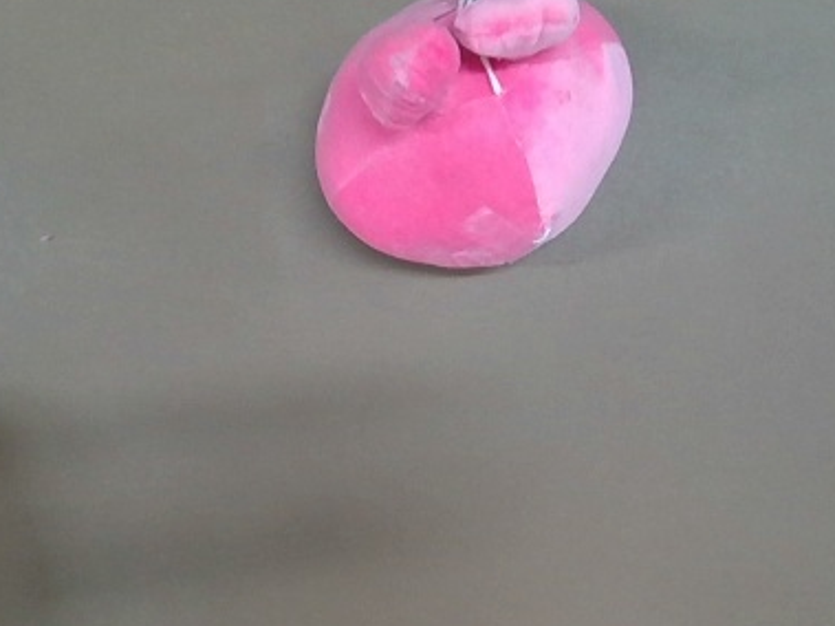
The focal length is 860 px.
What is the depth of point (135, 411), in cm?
60.4
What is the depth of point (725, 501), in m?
0.607
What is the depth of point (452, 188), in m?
0.455
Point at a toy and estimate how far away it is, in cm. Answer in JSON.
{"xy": [474, 117], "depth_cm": 42.7}
